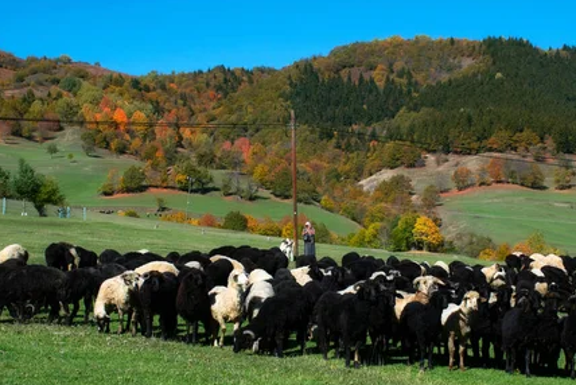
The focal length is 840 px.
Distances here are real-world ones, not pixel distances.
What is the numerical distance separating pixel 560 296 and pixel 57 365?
49.0 feet

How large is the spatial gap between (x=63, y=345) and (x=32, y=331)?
1.70 m

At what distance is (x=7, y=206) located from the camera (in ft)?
240

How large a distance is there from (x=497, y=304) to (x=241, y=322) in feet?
19.9

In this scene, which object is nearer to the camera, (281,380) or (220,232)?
(281,380)

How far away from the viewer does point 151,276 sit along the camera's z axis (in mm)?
20217

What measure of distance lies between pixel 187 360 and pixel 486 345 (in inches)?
289

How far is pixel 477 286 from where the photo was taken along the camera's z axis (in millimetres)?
26534

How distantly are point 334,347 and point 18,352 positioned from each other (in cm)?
824

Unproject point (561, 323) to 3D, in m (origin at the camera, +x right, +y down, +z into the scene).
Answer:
(6.12, 2.94, 18.75)

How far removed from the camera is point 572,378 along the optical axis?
18.4 meters

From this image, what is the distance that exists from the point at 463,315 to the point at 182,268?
822 cm

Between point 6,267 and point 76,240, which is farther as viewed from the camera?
point 76,240

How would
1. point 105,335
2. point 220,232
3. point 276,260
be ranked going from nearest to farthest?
point 105,335
point 276,260
point 220,232

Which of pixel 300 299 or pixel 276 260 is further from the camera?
pixel 276 260

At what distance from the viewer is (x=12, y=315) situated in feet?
68.2

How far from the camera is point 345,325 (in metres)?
18.4

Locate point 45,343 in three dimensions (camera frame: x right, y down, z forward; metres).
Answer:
(-4.76, 2.97, 16.58)

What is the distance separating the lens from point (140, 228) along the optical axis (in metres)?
64.7

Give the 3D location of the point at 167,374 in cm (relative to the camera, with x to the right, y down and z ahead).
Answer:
(-204, 310, 1433)

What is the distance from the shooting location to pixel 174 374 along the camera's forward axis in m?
14.4

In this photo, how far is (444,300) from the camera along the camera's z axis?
65.2 feet

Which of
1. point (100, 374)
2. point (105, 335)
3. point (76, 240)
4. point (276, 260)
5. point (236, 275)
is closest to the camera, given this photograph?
point (100, 374)
